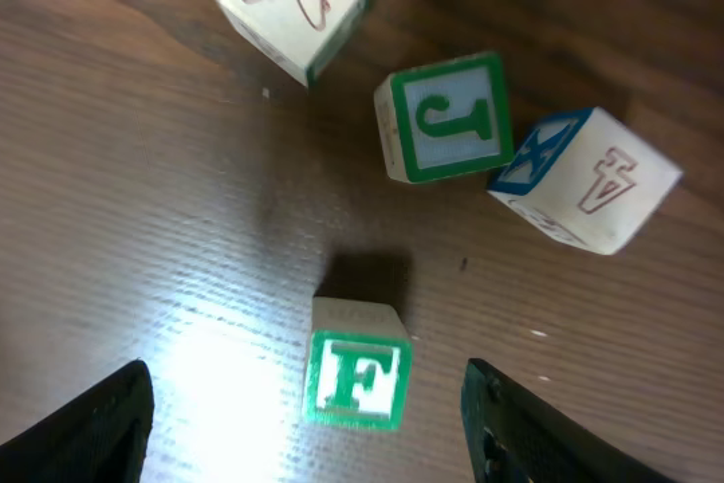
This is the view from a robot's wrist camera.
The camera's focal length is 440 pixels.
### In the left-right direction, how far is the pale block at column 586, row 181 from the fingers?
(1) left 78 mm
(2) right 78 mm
2

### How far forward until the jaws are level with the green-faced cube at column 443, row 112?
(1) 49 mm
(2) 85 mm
1

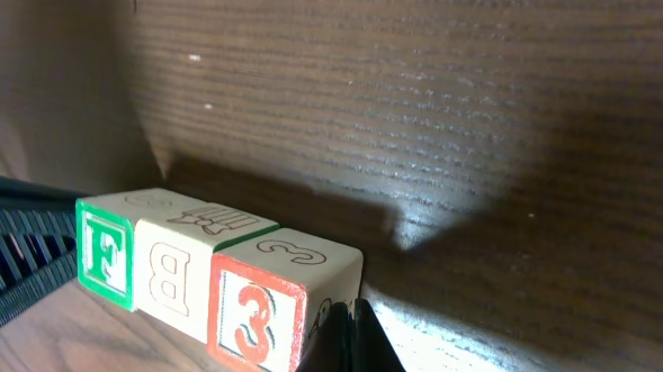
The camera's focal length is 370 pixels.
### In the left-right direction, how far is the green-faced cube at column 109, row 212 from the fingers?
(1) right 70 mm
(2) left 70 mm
2

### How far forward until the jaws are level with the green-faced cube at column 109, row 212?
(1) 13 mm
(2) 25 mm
2

